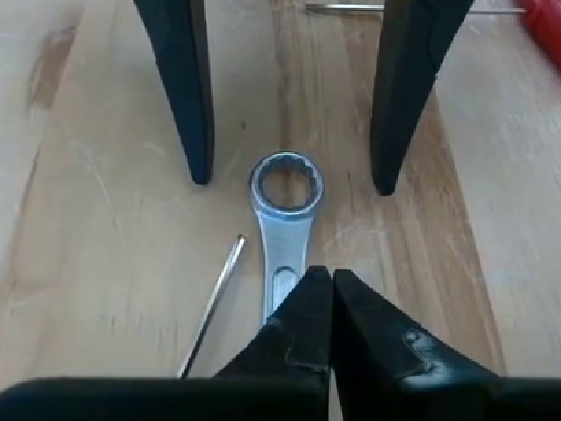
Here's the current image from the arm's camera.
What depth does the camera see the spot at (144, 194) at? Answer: 0.132 meters
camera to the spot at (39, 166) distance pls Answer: 0.132 meters
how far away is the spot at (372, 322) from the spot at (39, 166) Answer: 0.109 meters
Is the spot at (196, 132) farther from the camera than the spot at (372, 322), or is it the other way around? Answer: the spot at (196, 132)
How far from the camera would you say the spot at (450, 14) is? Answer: 0.117 meters
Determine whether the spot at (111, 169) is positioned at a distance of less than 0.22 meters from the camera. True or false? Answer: true
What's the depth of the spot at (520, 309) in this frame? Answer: 0.127 meters
